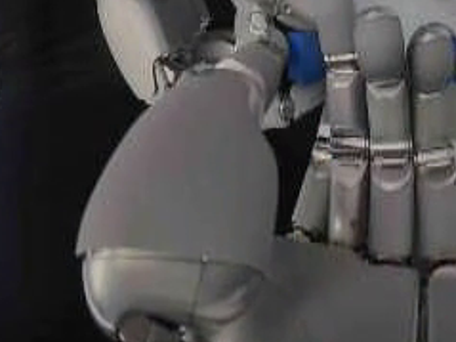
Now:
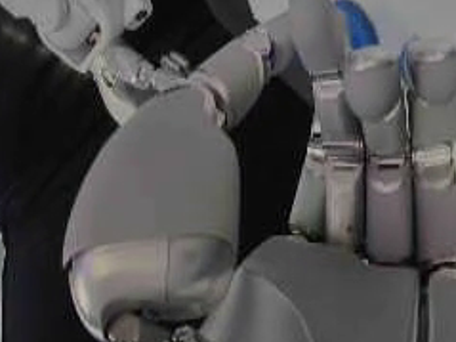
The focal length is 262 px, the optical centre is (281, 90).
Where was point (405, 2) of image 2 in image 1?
out of view
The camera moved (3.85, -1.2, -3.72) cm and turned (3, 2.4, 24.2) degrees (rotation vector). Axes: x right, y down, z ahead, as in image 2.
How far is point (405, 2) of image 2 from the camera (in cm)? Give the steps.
Same point in image 1: out of view, so can't triangulate
Estimated depth ≈ 16.4 cm
